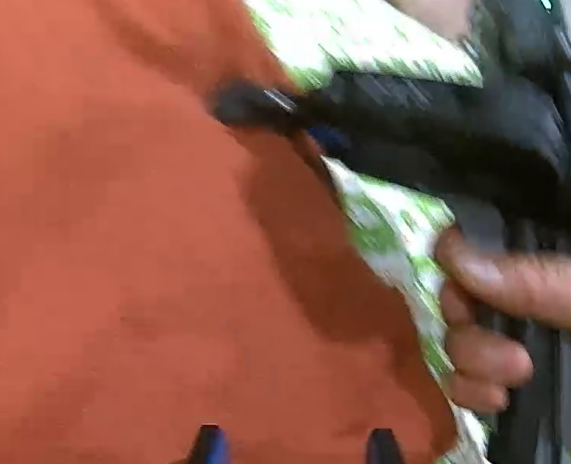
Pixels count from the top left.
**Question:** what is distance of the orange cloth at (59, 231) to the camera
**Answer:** About 6.0 in.

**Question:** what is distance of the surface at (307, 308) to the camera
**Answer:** About 7.6 in.

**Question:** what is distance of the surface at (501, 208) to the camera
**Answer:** About 6.6 in.

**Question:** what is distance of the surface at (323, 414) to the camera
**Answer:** About 6.8 in.

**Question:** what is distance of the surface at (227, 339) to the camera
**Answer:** About 6.6 in.

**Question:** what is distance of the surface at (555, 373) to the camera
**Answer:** About 5.9 in.

